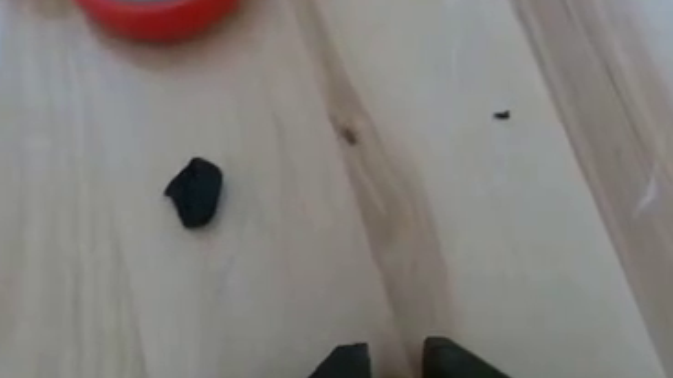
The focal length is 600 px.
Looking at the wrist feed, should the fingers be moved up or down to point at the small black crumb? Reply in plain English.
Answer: Up in the wrist-cam view.
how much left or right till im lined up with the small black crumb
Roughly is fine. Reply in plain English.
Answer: I'd say 3 cm to the left.
